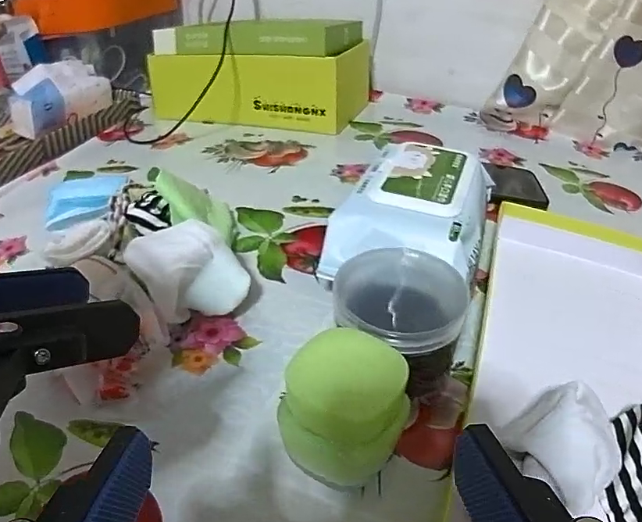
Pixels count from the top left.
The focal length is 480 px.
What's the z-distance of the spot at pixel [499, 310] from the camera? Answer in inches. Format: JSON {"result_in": 12.2}
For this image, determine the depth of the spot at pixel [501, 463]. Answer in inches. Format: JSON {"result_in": 3.7}
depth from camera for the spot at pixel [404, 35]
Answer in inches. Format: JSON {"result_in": 24.8}
